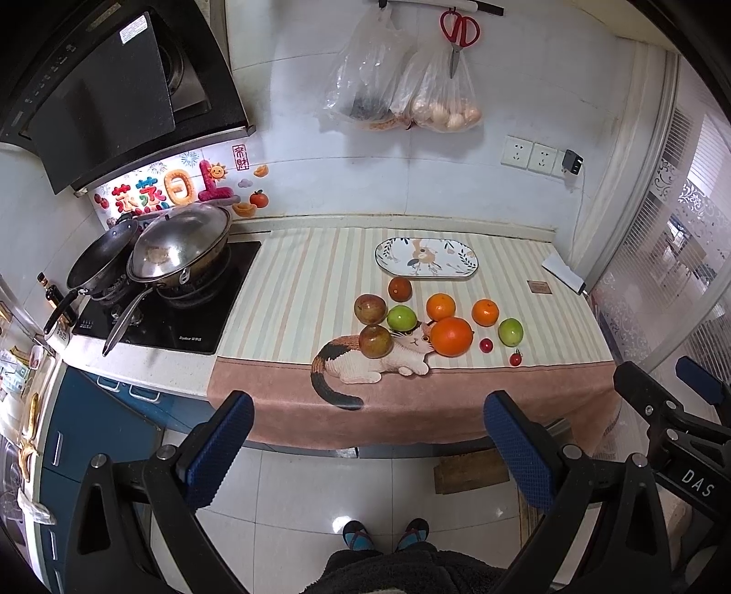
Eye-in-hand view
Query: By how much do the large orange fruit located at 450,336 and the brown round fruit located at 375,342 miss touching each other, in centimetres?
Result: 7.9 centimeters.
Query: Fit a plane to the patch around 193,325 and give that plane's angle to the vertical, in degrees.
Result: 89°.
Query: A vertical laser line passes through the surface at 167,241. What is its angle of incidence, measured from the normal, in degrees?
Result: 23°.
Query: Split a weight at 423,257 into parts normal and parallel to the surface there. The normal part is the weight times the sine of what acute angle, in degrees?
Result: 87°.
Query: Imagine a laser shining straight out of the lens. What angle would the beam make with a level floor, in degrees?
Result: 48°.
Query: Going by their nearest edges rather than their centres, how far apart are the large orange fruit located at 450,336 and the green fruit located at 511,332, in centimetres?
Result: 8.4 centimeters.
